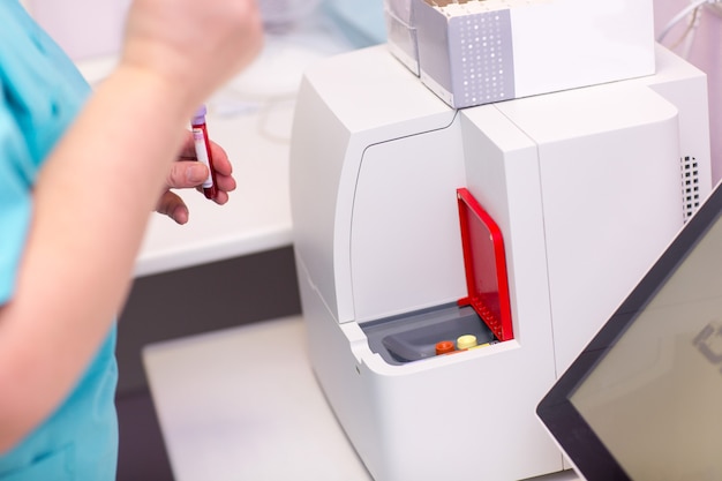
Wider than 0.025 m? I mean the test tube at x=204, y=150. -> No
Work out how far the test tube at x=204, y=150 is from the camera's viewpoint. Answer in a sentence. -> I'd say 1.32 m.
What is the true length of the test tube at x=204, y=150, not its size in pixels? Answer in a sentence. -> I'd put the test tube at x=204, y=150 at 0.07 m.
